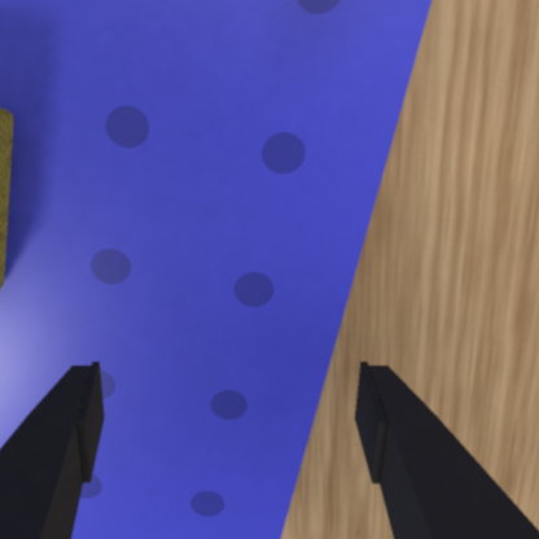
Operator: How far am I from pixel (25, 0), measured at the fingertips? Tell me briefly.
Robot: Looks like 4.5 inches.
Operator: Would you say pixel (376, 160) is left or right of the gripper? Answer in a sentence.
Robot: It's right for pixel (376, 160).
Operator: How far from the camera would you say pixel (376, 160) is? Tell me briefly.
Robot: Roughly 7.9 inches.
